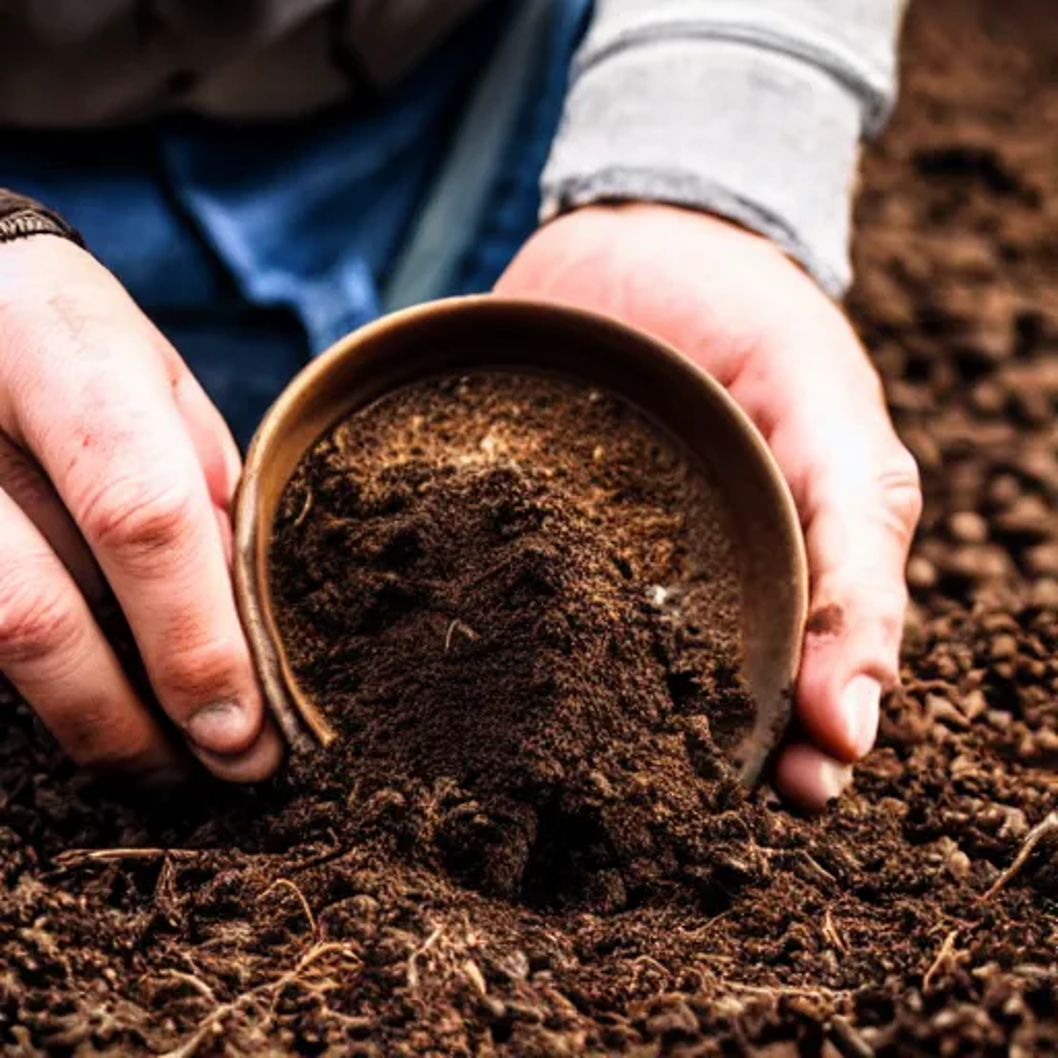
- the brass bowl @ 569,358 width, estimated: 5 inches.
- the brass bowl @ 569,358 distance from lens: 22 inches.
